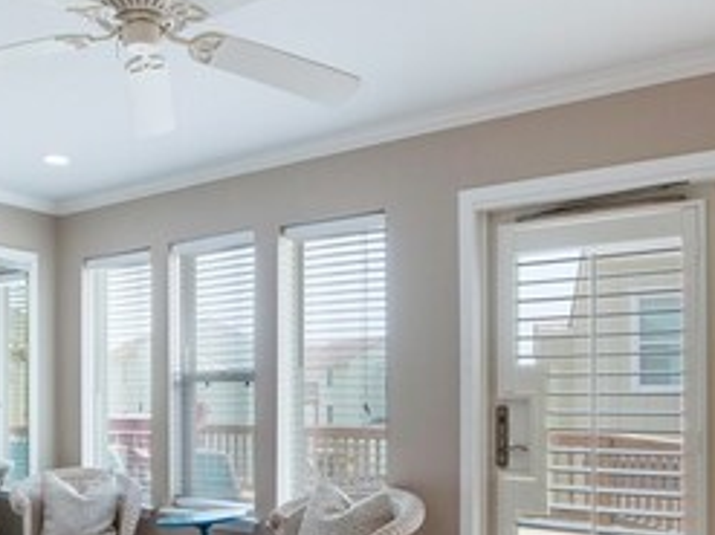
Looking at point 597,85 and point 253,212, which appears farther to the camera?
point 253,212

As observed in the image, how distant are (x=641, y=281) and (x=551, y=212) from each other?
47 centimetres

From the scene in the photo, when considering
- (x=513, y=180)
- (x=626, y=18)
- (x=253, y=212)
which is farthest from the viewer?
(x=253, y=212)

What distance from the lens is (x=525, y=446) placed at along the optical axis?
3409mm

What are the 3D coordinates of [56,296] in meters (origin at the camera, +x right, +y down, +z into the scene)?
(-1.92, 0.18, 4.82)

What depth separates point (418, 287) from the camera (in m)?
3.68

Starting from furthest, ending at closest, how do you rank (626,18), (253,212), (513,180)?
1. (253,212)
2. (513,180)
3. (626,18)

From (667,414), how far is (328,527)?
139 centimetres

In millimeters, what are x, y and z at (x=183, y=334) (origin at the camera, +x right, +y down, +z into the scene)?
(-1008, 387, 4432)

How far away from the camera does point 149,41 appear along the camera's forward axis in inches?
83.1

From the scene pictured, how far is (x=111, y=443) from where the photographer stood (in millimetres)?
4619

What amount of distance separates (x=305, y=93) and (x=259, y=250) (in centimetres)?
177

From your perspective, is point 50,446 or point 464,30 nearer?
point 464,30

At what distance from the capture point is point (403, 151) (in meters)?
3.83

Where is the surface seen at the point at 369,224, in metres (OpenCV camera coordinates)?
(0.03, -0.19, 3.96)

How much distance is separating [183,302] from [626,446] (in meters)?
2.43

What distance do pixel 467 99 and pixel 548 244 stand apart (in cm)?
70

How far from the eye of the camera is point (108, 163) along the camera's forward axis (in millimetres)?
4147

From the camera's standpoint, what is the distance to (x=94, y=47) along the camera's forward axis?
2775mm

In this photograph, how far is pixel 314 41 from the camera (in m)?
2.91

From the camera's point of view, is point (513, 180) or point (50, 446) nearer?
point (513, 180)

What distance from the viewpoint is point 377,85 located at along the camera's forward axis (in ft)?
11.0

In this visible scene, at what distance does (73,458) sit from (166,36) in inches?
130
